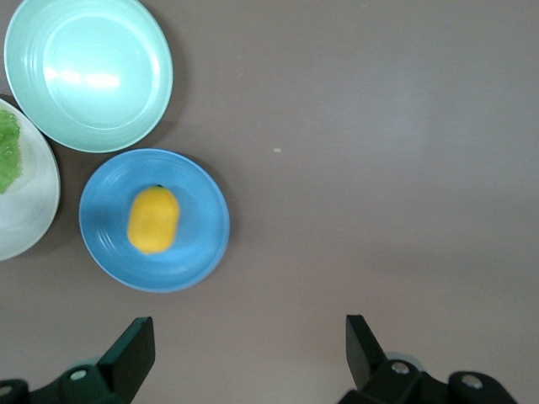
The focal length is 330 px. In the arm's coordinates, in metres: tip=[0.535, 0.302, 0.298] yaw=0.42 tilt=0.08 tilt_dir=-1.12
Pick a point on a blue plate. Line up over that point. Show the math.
Blue plate: pixel (195, 252)
Going straight down, the gripper lands at: (261, 204)
Offset right in the picture ≈ -0.092 m
Offset up in the picture ≈ -0.064 m
Picture right, in the arm's axes = (cos(yaw), sin(yaw)) = (cos(0.42), sin(0.42)) = (0.913, 0.408)
Picture up, in the arm's axes = (-sin(yaw), cos(yaw)) = (-0.408, 0.913)
Move = offset right * picture right + offset up * picture up = -0.092 * (0.913, 0.408) + (-0.064) * (-0.408, 0.913) = (-0.058, -0.096) m
Goal = tip + move = (0.535, 0.302) + (-0.058, -0.096) = (0.477, 0.206) m
Distance to move = sqrt((-0.058)^2 + (-0.096)^2) = 0.112 m
Already lined up (within 0.02 m)? 0.112 >= 0.02, so no
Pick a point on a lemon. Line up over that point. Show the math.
Lemon: pixel (154, 215)
Going straight down, the gripper lands at: (261, 204)
Offset right in the picture ≈ -0.130 m
Offset up in the picture ≈ 0.001 m
Picture right, in the arm's axes = (cos(yaw), sin(yaw)) = (cos(0.42), sin(0.42)) = (0.913, 0.408)
Picture up, in the arm's axes = (-sin(yaw), cos(yaw)) = (-0.408, 0.913)
Move = offset right * picture right + offset up * picture up = -0.130 * (0.913, 0.408) + 0.001 * (-0.408, 0.913) = (-0.119, -0.052) m
Goal = tip + move = (0.535, 0.302) + (-0.119, -0.052) = (0.416, 0.250) m
Distance to move = sqrt((-0.119)^2 + (-0.052)^2) = 0.130 m
Already lined up (within 0.02 m)? 0.130 >= 0.02, so no
